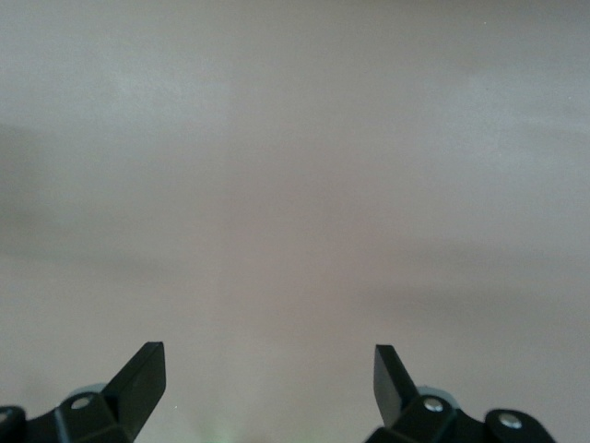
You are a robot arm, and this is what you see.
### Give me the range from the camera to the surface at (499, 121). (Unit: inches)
21.3 in.

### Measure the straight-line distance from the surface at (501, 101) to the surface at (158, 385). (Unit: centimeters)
59.3 cm.

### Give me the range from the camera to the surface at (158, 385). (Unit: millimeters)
144 mm.

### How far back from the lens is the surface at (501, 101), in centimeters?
53.6 cm.

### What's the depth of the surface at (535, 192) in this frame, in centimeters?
55.9 cm.

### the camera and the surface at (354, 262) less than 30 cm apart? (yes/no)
No.

